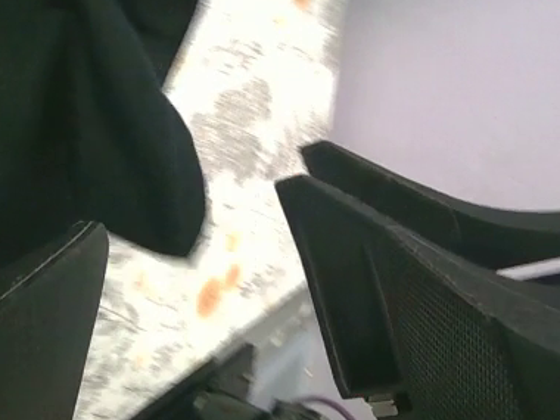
(1) What's the depth to the point at <551, 179>?
(a) 25 inches (b) 13 inches
Solution: (a) 25 inches
(2) distance the point at <551, 179> and the point at <245, 380>
(a) 29 inches (b) 8 inches (c) 15 inches (d) 4 inches
Solution: (c) 15 inches
(3) distance camera the point at <115, 224>
(a) 3 inches (b) 23 inches (c) 11 inches (d) 5 inches
Solution: (c) 11 inches
